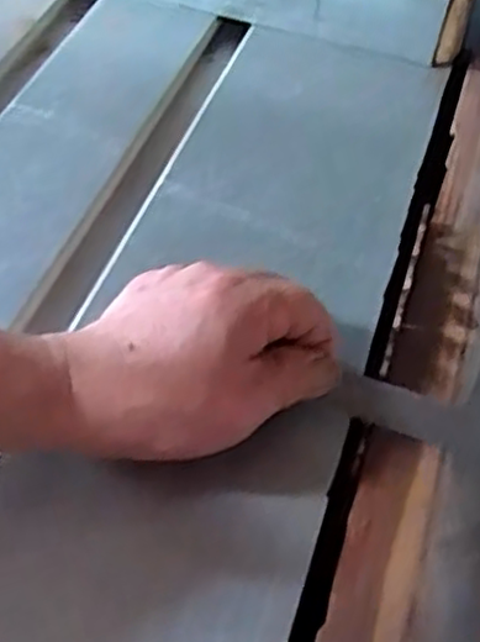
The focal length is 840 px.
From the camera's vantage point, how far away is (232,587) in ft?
1.079

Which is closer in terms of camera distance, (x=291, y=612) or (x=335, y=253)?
(x=291, y=612)

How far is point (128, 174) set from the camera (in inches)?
19.13

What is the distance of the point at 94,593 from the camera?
1.060 feet

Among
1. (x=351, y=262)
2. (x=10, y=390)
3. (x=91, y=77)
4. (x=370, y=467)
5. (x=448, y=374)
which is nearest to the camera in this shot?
(x=10, y=390)

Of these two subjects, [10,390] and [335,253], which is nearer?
[10,390]

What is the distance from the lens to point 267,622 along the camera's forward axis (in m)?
0.323

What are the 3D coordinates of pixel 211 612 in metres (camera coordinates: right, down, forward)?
(-0.011, 0.112, 0.323)

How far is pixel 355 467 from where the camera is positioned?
0.366m

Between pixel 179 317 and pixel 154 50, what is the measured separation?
0.291 m

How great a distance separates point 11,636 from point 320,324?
174 millimetres

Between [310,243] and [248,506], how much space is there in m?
0.166

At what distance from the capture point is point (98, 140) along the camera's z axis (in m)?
0.499

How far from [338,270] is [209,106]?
15.5 centimetres

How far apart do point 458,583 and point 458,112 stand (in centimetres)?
31.4

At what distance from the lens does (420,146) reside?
1.693 feet

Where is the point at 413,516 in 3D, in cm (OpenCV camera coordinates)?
(7.3, 8.2, 35.4)

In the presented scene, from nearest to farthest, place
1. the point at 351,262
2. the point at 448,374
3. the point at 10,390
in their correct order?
the point at 10,390, the point at 448,374, the point at 351,262

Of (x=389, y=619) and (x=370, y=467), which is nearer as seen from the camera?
(x=389, y=619)

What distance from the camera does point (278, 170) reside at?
0.494m

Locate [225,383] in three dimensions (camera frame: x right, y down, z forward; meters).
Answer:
(-0.006, 0.024, 0.324)

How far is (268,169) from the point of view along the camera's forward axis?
0.493 meters

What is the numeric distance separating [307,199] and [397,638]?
0.815ft
